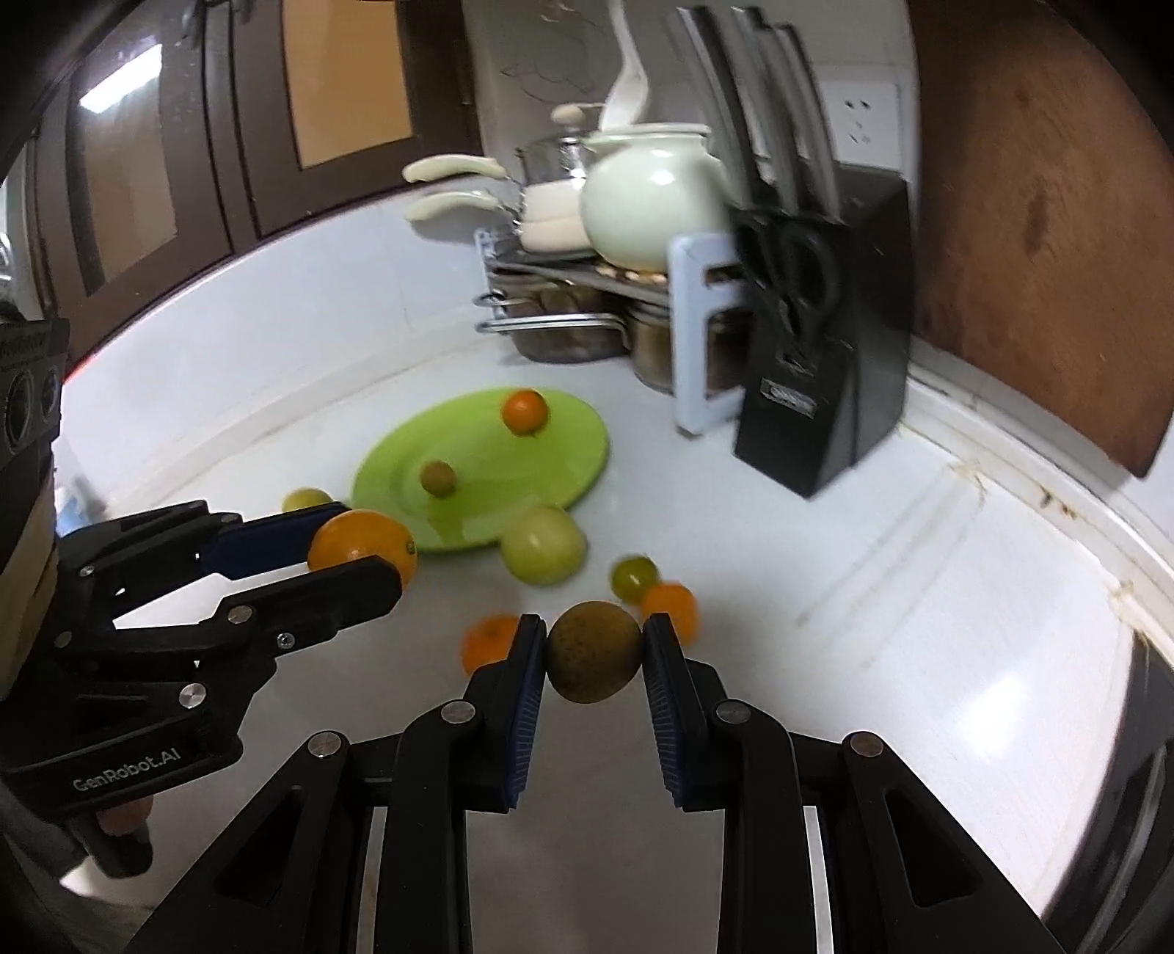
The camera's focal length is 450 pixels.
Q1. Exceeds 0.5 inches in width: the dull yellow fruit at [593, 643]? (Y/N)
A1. Y

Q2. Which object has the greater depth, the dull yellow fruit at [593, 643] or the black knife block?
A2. The black knife block

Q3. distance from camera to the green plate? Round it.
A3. Around 14 inches

